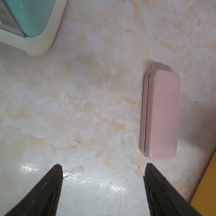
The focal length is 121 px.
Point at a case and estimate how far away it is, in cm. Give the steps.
Position in the image: (160, 114)
Endpoints: (141, 113), (179, 116)
Apparent size = sqrt((179 - 141)^2 + (116 - 113)^2) = 38 px
Actual size ≈ 7.1 cm
Depth = focal length * actual size / apparent size = 121 * 7.1 / 38 = 22.6 cm
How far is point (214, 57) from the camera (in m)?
0.305
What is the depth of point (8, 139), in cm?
18.4
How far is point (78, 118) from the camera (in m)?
0.212
